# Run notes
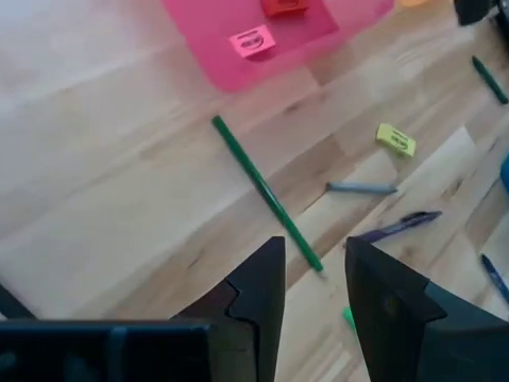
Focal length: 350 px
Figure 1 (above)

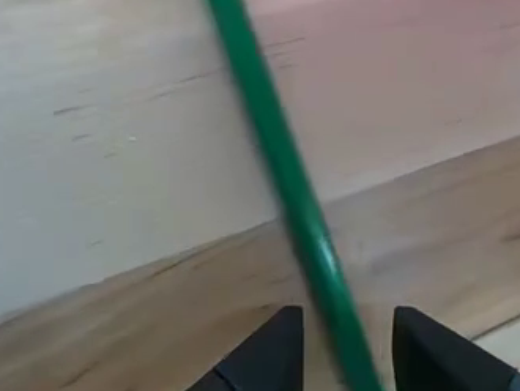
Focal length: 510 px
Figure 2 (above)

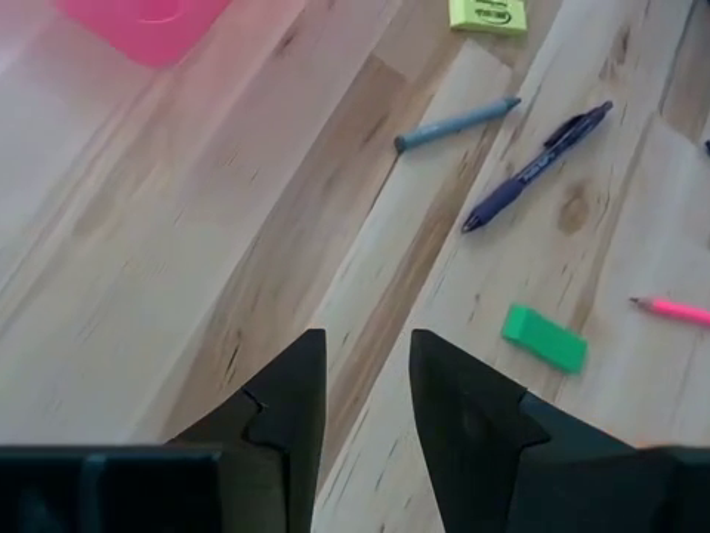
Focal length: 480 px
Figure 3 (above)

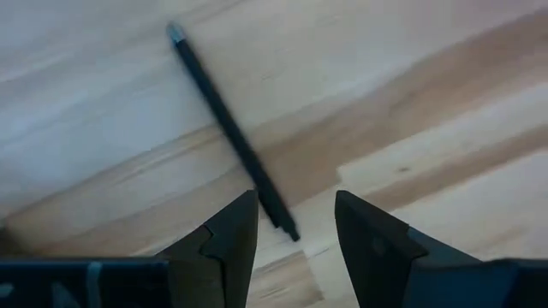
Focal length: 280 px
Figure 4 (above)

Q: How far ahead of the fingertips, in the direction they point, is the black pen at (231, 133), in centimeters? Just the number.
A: 6
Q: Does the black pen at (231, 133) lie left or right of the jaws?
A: left
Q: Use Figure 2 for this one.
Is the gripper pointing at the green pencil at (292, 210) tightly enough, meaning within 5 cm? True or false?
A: True
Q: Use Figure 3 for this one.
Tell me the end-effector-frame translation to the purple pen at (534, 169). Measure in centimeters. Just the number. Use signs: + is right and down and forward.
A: [+11, -2, +18]
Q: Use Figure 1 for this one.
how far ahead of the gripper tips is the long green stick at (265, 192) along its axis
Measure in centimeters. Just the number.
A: 19
